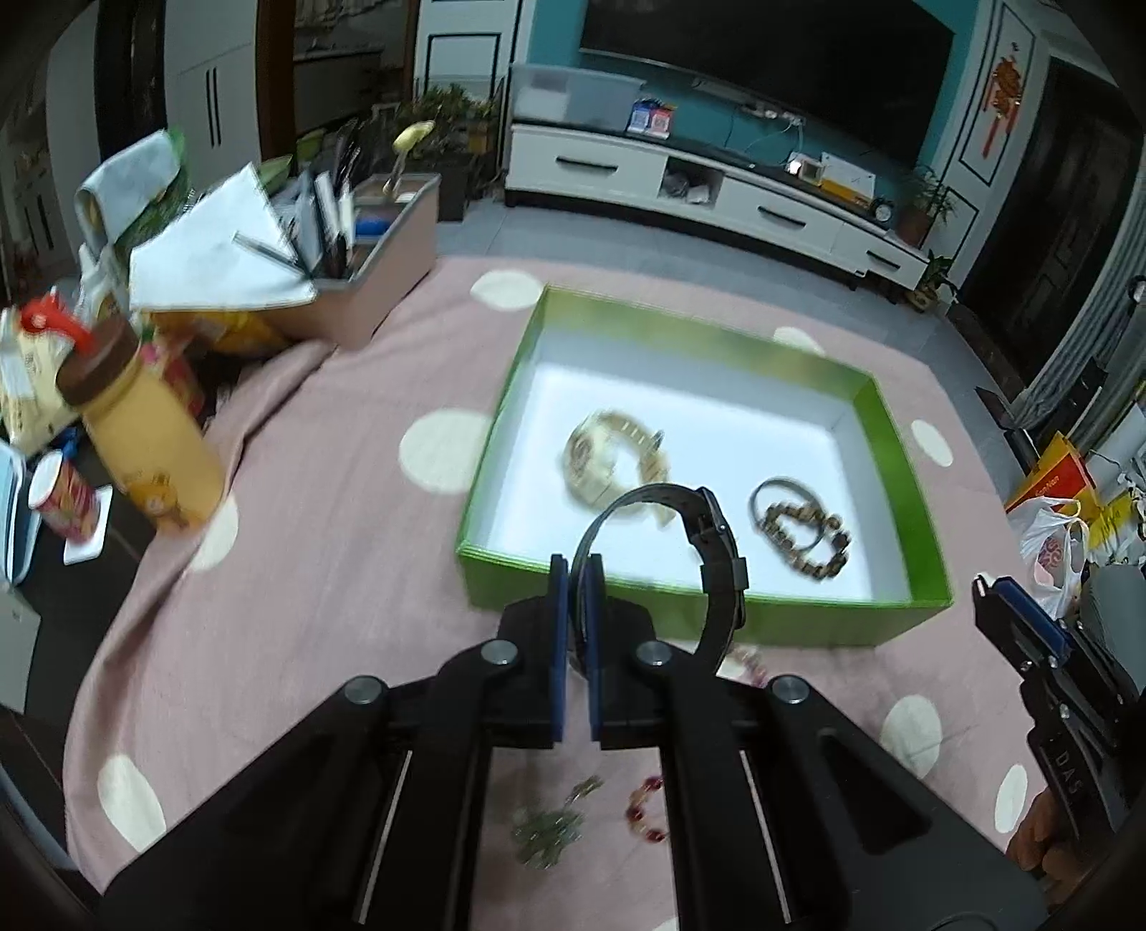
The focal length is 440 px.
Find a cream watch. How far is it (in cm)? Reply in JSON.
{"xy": [591, 450], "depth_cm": 25.1}
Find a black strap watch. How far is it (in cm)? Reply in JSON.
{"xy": [722, 567], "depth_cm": 12.9}
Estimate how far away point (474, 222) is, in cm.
148.4
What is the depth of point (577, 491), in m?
0.27
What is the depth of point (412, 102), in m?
1.28
